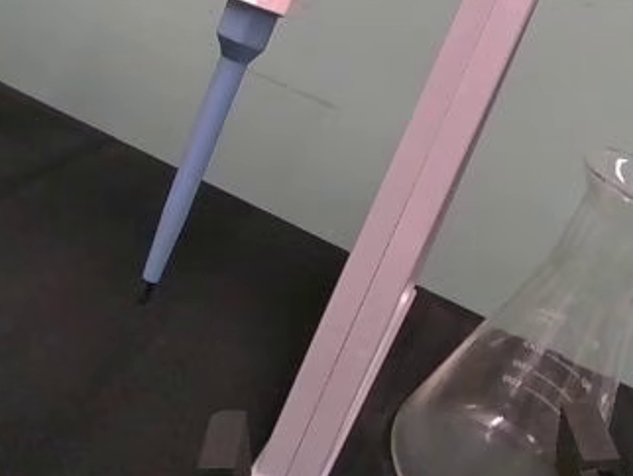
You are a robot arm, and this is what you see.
Pixel (573, 209) and pixel (130, 107): which of them is farther from the lens?
(1) pixel (130, 107)
(2) pixel (573, 209)
-> (1)
Pixel (118, 59) and pixel (606, 179): which of them is farther from the lens?
(1) pixel (606, 179)
(2) pixel (118, 59)
-> (2)
the depth at pixel (337, 128)?
(1) 45.9 centimeters
(2) 70.8 centimeters
-> (2)
the depth at pixel (93, 24)?
(1) 76.4 centimeters
(2) 165.0 centimeters
(3) 51.9 centimeters
(4) 112.3 centimeters
-> (1)
